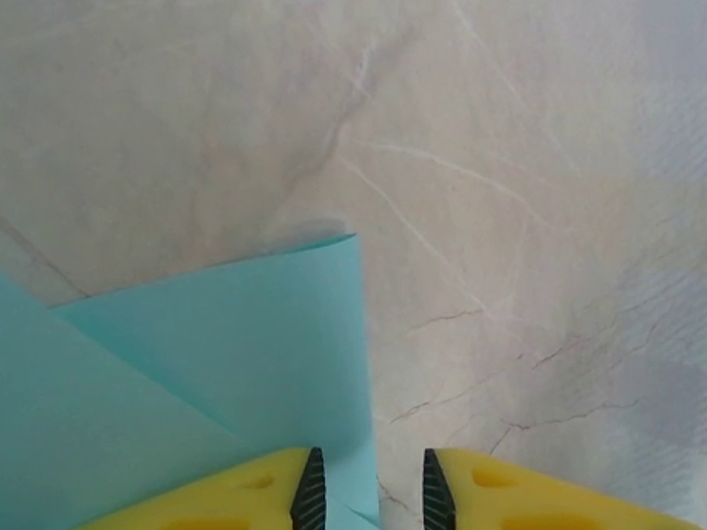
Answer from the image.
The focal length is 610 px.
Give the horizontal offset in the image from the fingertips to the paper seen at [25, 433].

3.8 centimeters left.

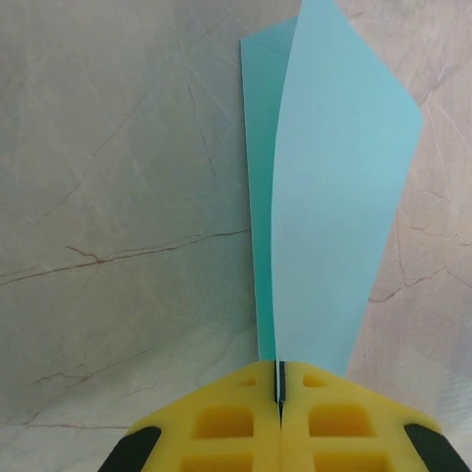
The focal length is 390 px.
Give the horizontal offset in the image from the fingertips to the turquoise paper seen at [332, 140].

1.7 centimeters right.

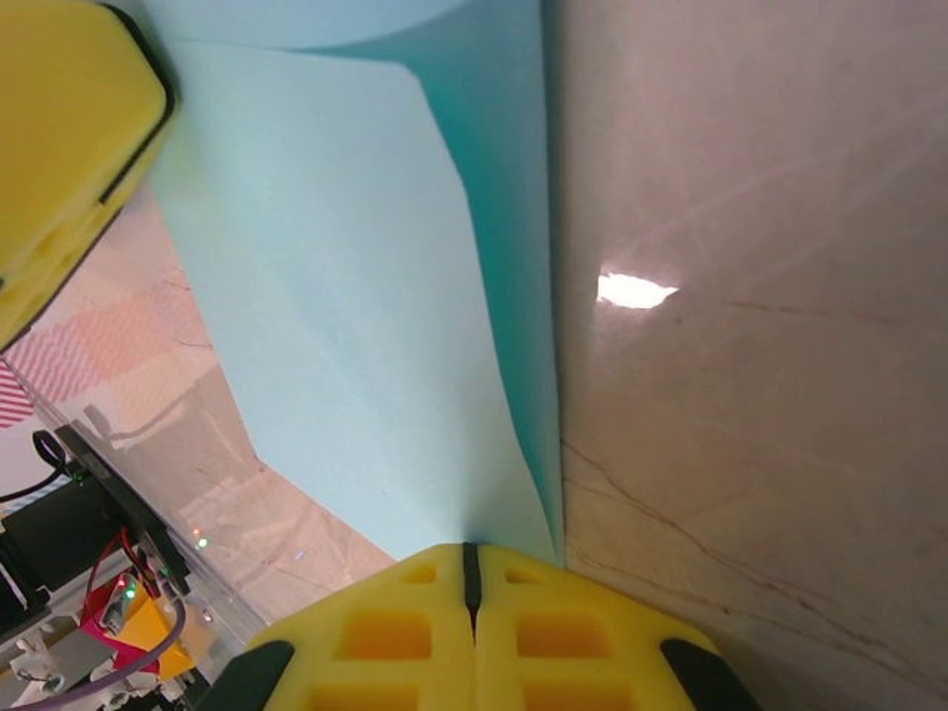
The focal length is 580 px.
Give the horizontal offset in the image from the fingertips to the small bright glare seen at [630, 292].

1.3 centimeters right.

